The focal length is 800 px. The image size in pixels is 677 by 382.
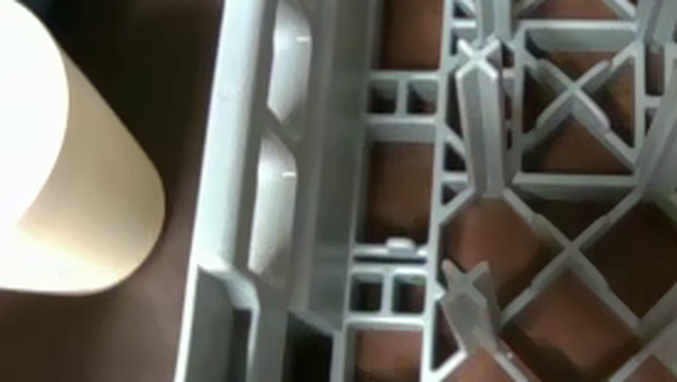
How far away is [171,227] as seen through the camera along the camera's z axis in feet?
0.948

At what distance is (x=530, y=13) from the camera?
0.912ft

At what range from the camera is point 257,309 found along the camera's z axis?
0.191m

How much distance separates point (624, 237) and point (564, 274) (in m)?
0.023

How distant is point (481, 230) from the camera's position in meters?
0.262

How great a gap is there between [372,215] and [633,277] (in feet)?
0.295

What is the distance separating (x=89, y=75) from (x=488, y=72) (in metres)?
0.181

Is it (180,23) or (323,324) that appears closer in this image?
(323,324)

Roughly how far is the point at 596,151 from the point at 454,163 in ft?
0.157

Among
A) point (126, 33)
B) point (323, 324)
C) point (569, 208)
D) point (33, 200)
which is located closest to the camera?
point (33, 200)

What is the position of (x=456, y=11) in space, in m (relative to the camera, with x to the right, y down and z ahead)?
(0.042, -0.062, 0.281)

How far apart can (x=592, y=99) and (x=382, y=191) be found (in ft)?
0.254

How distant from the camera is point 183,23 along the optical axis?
0.313m

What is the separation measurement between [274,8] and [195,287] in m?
0.070

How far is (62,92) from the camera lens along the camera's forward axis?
0.214 meters

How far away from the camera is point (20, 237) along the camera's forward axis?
0.214m

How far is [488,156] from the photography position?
22.4cm

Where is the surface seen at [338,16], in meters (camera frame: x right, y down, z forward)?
(0.001, -0.052, 0.248)

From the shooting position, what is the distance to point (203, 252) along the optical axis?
177 mm

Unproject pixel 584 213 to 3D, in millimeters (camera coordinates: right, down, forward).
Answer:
(81, 7, 253)

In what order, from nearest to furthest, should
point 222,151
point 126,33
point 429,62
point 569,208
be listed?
point 222,151, point 569,208, point 429,62, point 126,33

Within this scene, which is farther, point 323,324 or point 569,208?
point 569,208

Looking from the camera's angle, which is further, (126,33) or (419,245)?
(126,33)
